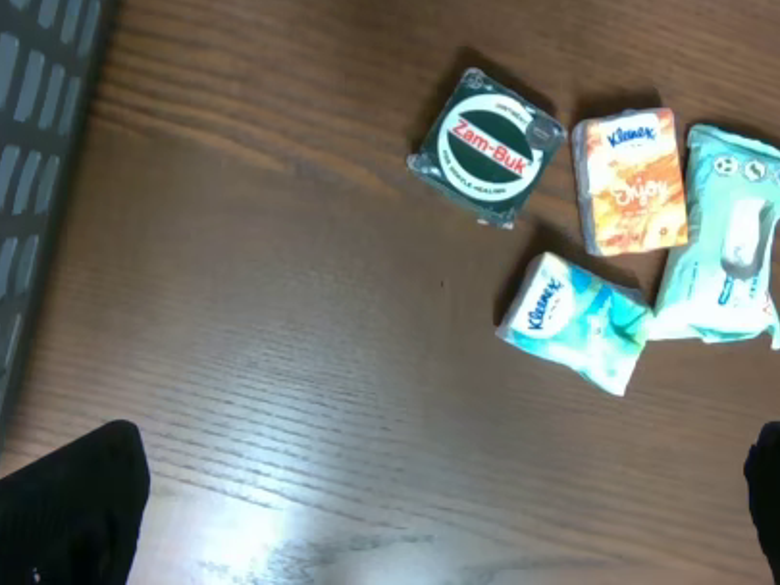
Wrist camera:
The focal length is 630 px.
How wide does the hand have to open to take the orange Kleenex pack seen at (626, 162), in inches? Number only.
2.1
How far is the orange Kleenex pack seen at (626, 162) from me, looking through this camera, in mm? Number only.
328
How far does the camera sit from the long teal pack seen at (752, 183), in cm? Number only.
33.5
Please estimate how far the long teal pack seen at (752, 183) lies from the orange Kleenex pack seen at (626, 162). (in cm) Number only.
7.1
